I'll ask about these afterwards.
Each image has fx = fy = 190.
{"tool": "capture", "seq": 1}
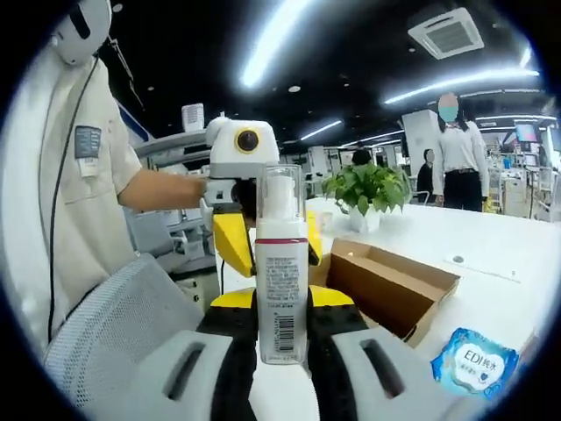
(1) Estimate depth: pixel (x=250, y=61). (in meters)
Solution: approx. 1.961 m
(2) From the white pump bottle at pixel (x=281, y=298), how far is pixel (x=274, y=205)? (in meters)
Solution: approx. 0.051 m
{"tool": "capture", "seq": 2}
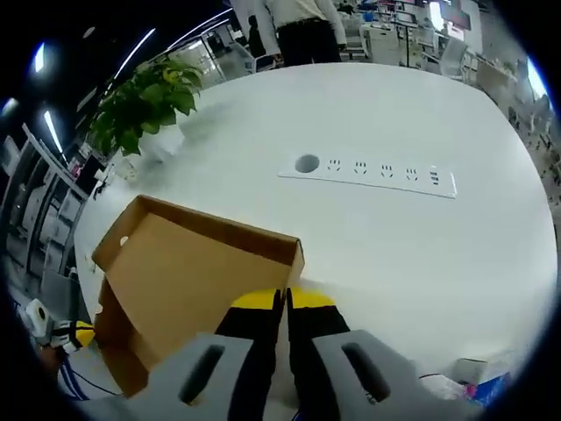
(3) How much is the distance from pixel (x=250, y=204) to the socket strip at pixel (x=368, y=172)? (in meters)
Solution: approx. 0.190 m
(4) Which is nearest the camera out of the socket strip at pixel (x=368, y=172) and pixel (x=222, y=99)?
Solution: the socket strip at pixel (x=368, y=172)
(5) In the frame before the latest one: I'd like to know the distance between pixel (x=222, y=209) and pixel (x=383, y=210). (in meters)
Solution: approx. 0.713 m
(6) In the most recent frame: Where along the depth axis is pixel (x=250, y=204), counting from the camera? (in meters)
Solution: approx. 0.290 m
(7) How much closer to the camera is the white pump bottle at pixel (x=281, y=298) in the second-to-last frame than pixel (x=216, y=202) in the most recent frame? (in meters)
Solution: 0.224 m
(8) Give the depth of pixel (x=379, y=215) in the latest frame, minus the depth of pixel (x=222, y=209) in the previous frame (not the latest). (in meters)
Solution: 0.085 m
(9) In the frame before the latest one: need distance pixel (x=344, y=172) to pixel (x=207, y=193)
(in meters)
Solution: approx. 0.674 m
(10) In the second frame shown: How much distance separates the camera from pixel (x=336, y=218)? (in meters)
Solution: approx. 0.235 m
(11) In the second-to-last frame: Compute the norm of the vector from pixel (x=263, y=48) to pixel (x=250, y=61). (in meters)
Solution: approx. 0.309 m
